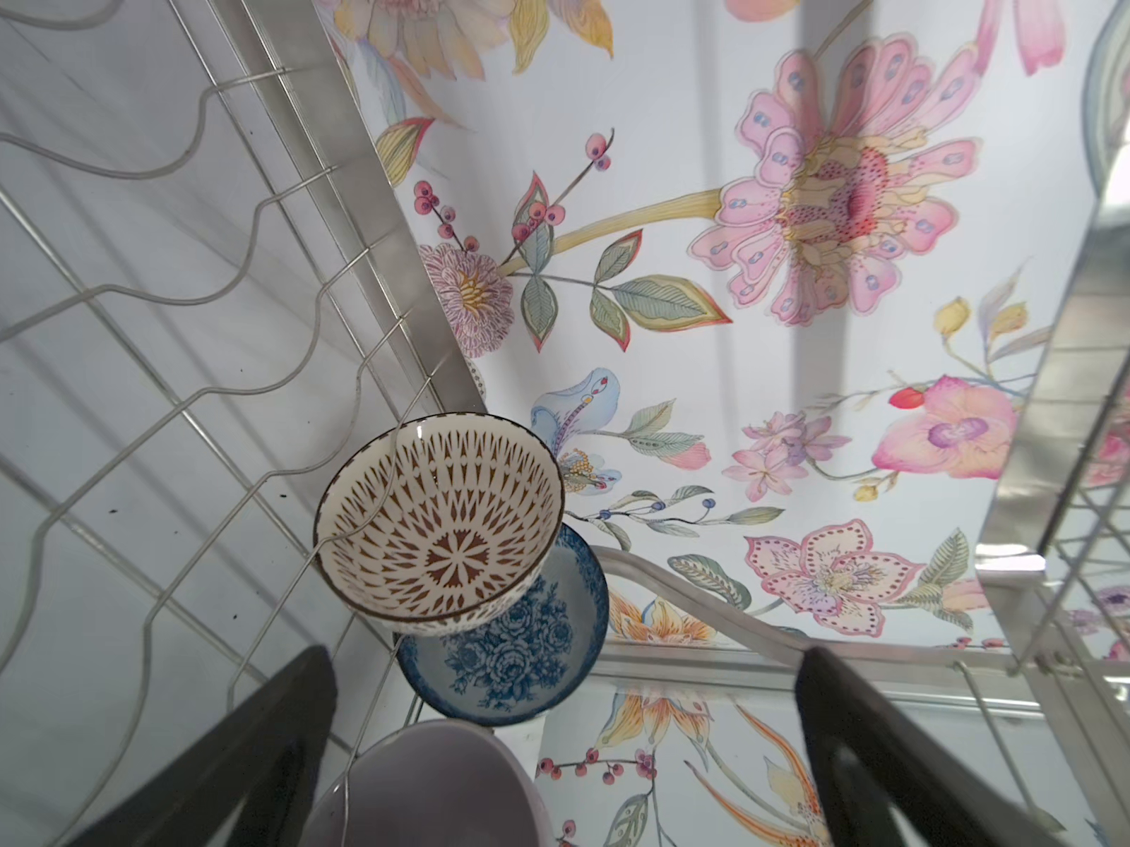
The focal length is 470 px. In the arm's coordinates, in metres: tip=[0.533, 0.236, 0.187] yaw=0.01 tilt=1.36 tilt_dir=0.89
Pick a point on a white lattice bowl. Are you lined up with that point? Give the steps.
White lattice bowl: at (445, 557)
Going straight down, the gripper lands at: (108, 655)
Error right in the image ≈ 0.127 m
Error up in the image ≈ 0.036 m
Image right, in the arm's axes = (cos(yaw), sin(yaw)) = (cos(0.01), sin(0.01)) = (1.000, 0.010)
Image up, in the arm's axes = (-sin(yaw), cos(yaw)) = (-0.010, 1.000)
Move = error right × image right + error up × image up = 0.127 × (1.000, 0.010) + 0.036 × (-0.010, 1.000) = (0.127, 0.037) m
Goal = tip + move = (0.533, 0.236) + (0.127, 0.037) = (0.660, 0.273) m
Distance to move = √(0.127² + 0.037²) = 0.132 m
Lined up (within 0.02 m)? 0.132 ≥ 0.02, so no
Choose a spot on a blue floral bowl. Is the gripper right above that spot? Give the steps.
Blue floral bowl: at (492, 675)
Going straight down, the gripper lands at: (108, 655)
Error right in the image ≈ 0.182 m
Error up in the image ≈ -0.022 m
Image right, in the arm's axes = (cos(yaw), sin(yaw)) = (cos(0.01), sin(0.01)) = (1.000, 0.010)
Image up, in the arm's axes = (-sin(yaw), cos(yaw)) = (-0.010, 1.000)
Move = error right × image right + error up × image up = 0.182 × (1.000, 0.010) + (-0.022) × (-0.010, 1.000) = (0.182, -0.020) m
Goal = tip + move = (0.533, 0.236) + (0.182, -0.020) = (0.715, 0.216) m
Distance to move = √(0.182² + (-0.020)²) = 0.183 m
Lined up (within 0.02 m)? 0.183 ≥ 0.02, so no
